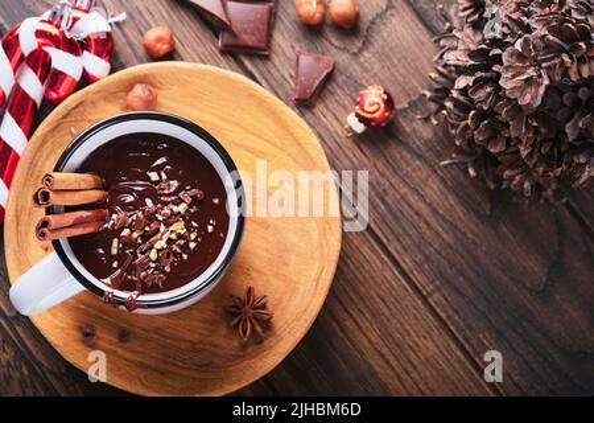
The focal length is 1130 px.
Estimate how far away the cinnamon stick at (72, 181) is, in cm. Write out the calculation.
Opposite edges: (41, 181), (104, 181)
Real size ≈ 2.8 cm
Apparent size = 104 - 41 = 63 px
Depth = focal length · real size / apparent size = 1130 · 2.8 / 63 = 50.2 cm
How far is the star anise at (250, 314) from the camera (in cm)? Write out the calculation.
Opposite edges: (249, 286), (249, 340)
Real size ≈ 2.6 cm
Apparent size = 340 - 286 = 54 px
Depth = focal length · real size / apparent size = 1130 · 2.6 / 54 = 54.4 cm
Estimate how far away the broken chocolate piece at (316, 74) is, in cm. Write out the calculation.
Opposite edges: (307, 51), (307, 103)
Real size ≈ 2.7 cm
Apparent size = 103 - 51 = 52 px
Depth = focal length · real size / apparent size = 1130 · 2.7 / 52 = 58.7 cm
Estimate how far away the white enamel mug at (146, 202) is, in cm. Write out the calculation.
Opposite edges: (15, 308), (225, 149)
Real size ≈ 12.1 cm
Apparent size = √((225 - 15)² + (308 - 149)²) = 263 px
Depth = focal length · real size / apparent size = 1130 · 12.1 / 263 = 52.0 cm
